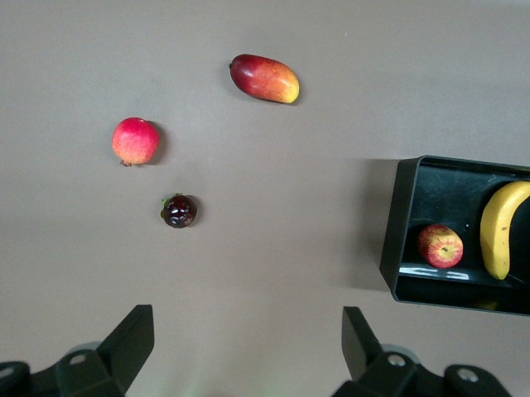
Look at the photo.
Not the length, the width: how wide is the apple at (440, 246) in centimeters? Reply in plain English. The width across the apple at (440, 246) works out to 6.7 centimeters.
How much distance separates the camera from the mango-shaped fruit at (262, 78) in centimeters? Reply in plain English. Along the camera's viewing axis, the mango-shaped fruit at (262, 78) is 51.4 centimeters out.
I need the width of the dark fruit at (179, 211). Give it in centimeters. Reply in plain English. A gripper closing on the dark fruit at (179, 211) needs an opening of about 6.0 centimeters.
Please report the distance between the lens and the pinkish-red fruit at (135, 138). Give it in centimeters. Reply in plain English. The camera is separated from the pinkish-red fruit at (135, 138) by 52.4 centimeters.
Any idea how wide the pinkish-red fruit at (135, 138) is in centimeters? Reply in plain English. The pinkish-red fruit at (135, 138) has a width of 7.6 centimeters.
